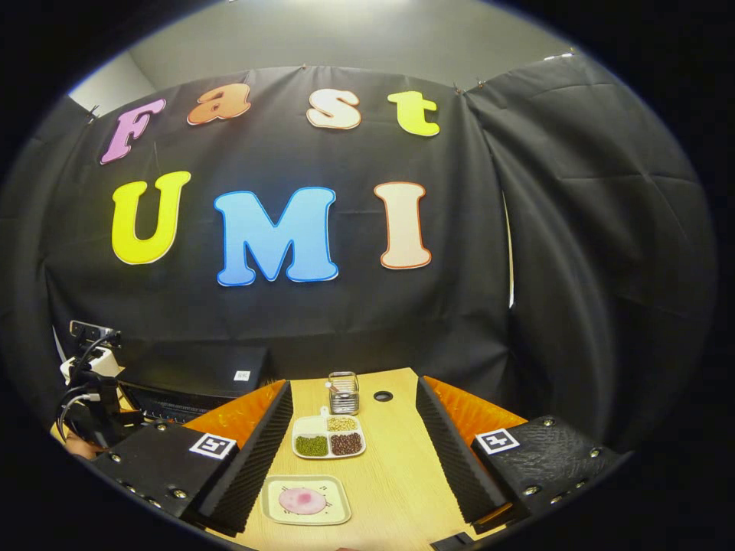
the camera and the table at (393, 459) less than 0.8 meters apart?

Yes

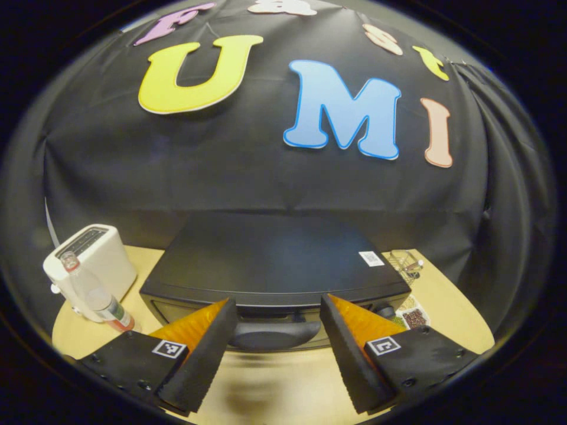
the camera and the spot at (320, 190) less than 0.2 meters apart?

No

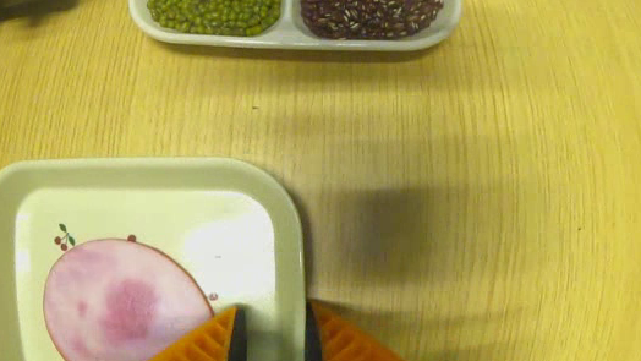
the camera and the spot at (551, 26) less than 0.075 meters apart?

No

